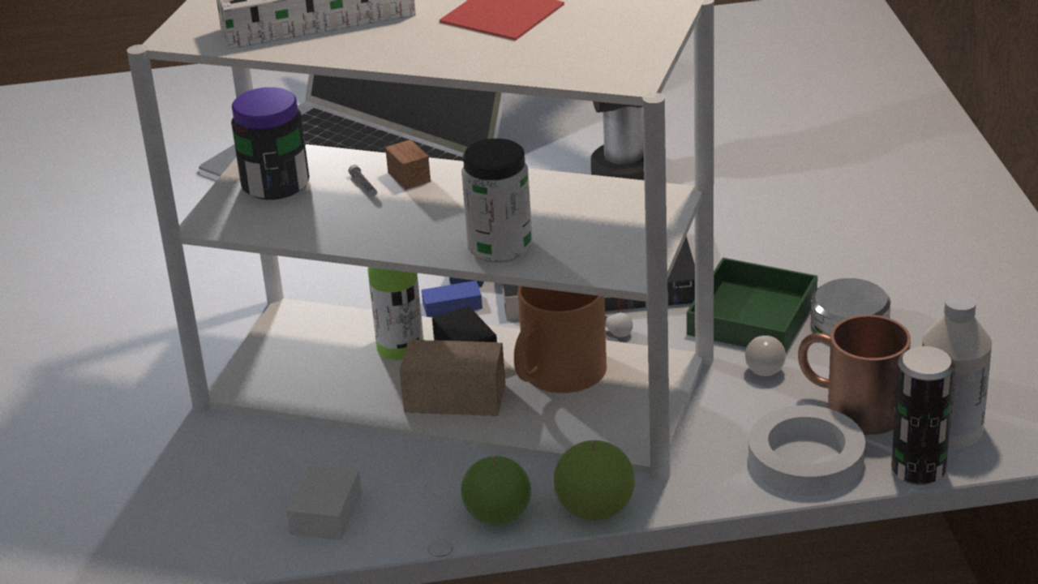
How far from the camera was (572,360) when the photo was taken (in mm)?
2009

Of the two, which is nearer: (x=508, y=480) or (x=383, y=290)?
(x=508, y=480)

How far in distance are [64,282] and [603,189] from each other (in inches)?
27.58

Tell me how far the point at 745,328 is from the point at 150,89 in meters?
0.681

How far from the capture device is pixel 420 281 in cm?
224.1

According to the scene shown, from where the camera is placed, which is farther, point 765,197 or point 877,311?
point 765,197

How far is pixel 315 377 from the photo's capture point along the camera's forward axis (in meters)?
2.079

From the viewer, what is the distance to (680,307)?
2167 mm

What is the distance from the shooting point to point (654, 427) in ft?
6.171

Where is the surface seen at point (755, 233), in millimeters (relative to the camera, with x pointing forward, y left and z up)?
(2289, -279, 69)

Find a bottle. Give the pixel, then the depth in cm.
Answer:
(969, 366), 187.9 cm

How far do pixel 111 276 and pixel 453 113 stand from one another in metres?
0.483

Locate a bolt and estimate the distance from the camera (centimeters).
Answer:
[362,179], 199.5 centimeters

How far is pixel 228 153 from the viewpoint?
8.186 ft

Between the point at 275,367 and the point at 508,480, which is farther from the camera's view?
the point at 275,367

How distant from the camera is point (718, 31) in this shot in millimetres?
2740

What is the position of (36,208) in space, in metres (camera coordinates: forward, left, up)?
(2.428, 0.605, 0.104)

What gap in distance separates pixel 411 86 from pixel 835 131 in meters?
0.547

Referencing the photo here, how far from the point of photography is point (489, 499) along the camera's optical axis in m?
1.835
